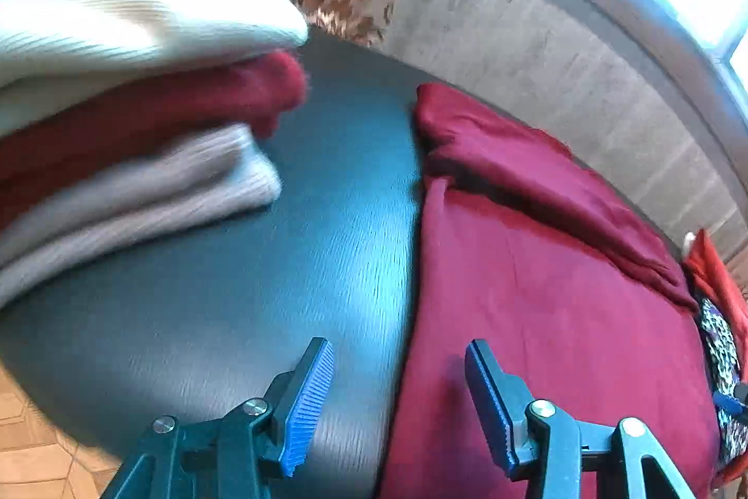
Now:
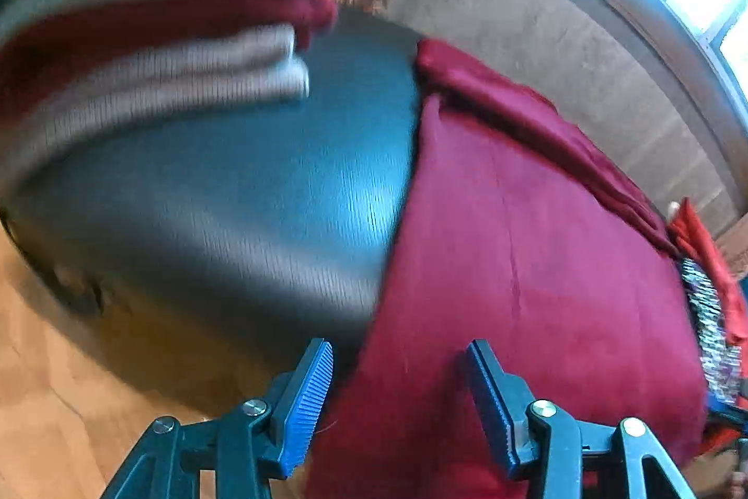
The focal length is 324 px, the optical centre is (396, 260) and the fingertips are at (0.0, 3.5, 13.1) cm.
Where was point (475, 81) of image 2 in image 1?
[482, 147]
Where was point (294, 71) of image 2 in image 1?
[256, 176]
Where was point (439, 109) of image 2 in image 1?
[442, 193]
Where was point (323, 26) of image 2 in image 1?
[290, 107]
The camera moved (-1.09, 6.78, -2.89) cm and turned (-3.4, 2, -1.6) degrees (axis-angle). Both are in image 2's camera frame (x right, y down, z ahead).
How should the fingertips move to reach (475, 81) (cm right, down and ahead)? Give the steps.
Match in image 1: (482, 147)
Lens distortion: too large to triangulate
Depth by eye ≈ 27.4 cm
Right of the camera ≈ 7.6 cm
Down from the camera ≈ -17.3 cm
From the fingertips = (right, down, depth) - fingertips = (7.6, -17.3, 27.4) - (0.0, 3.5, 13.1) = (7.6, -20.8, 14.3) cm
Between the fingers? no
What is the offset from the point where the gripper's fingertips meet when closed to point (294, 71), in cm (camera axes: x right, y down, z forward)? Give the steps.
Match in image 1: (256, 176)
Lens distortion: too large to triangulate
Depth by eye ≈ 17.6 cm
Right of the camera ≈ -6.6 cm
Down from the camera ≈ -12.1 cm
From the fingertips = (right, down, depth) - fingertips = (-6.6, -12.1, 17.6) - (0.0, 3.5, 13.1) = (-6.6, -15.6, 4.5) cm
Between the fingers? no
